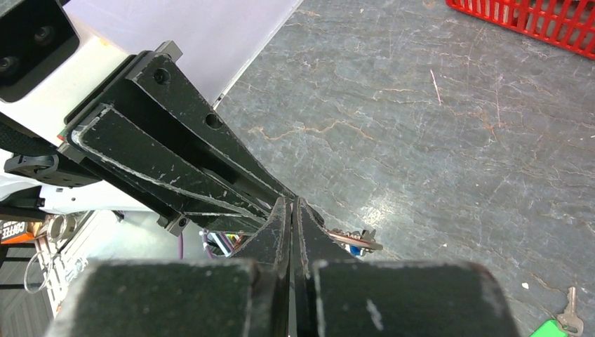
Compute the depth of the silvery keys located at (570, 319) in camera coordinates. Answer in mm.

347 mm.

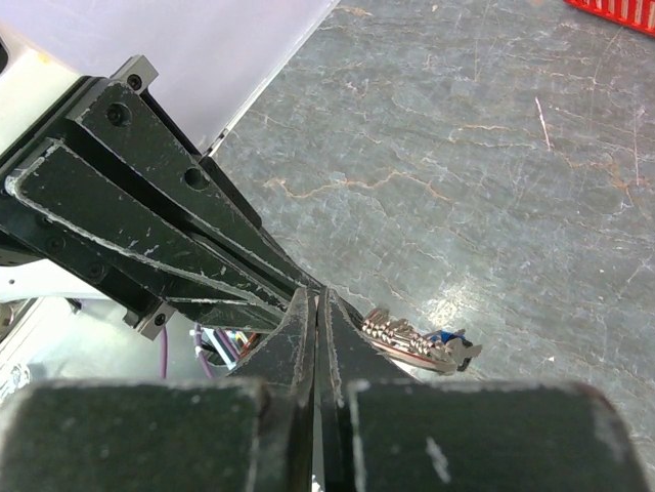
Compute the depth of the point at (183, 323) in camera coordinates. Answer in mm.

625 mm.

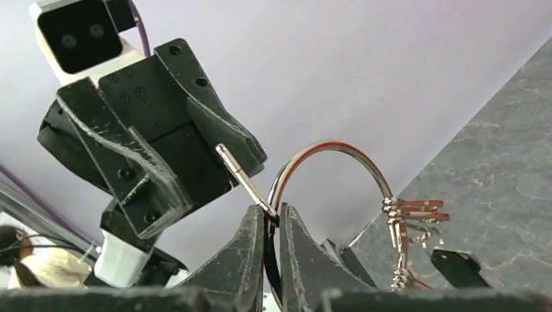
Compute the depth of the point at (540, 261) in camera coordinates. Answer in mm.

455 mm.

